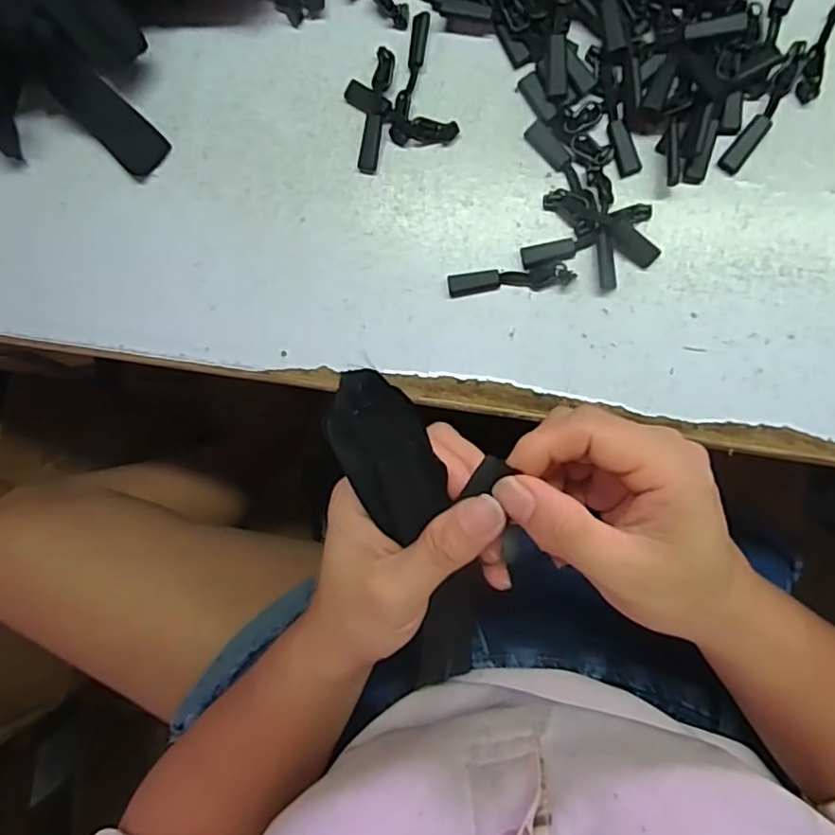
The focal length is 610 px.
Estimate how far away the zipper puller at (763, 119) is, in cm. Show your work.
Opposite edges: (806, 44), (724, 172)
Actual span ≈ 6.5 cm
Apparent span = √((806 − 724)² + (172 − 44)²) = 152 px
Depth = focal length × actual span ÷ apparent span = 610 × 6.5 ÷ 152 = 26.1 cm
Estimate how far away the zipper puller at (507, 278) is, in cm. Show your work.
Opposite edges: (447, 288), (576, 274)
Actual span ≈ 5.9 cm
Apparent span = √((576 − 447)² + (288 − 274)²) = 130 px
Depth = focal length × actual span ÷ apparent span = 610 × 5.9 ÷ 130 = 27.7 cm
